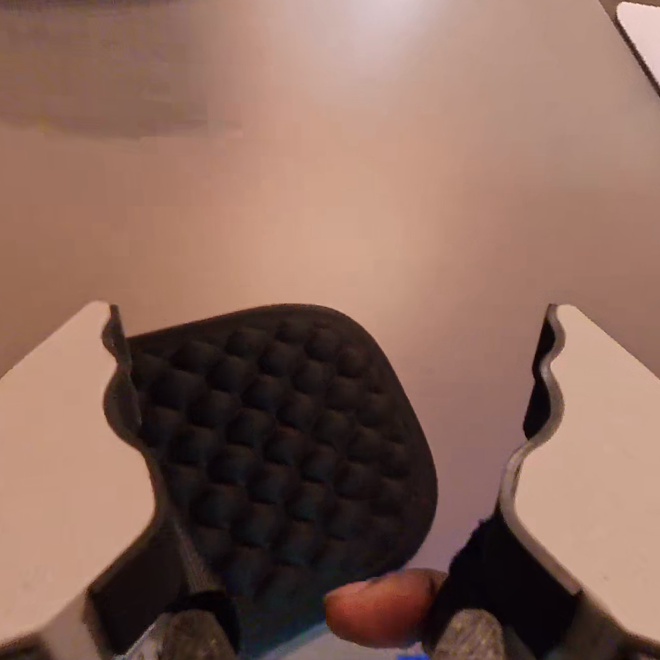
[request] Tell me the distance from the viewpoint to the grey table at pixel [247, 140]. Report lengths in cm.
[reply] 29.9
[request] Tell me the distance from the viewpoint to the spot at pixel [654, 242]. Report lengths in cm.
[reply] 38.5
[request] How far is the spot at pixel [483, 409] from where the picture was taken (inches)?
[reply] 11.0
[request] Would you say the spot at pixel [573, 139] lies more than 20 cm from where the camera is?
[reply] Yes
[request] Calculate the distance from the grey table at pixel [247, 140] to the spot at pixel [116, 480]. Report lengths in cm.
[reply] 25.5
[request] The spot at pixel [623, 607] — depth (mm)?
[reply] 62
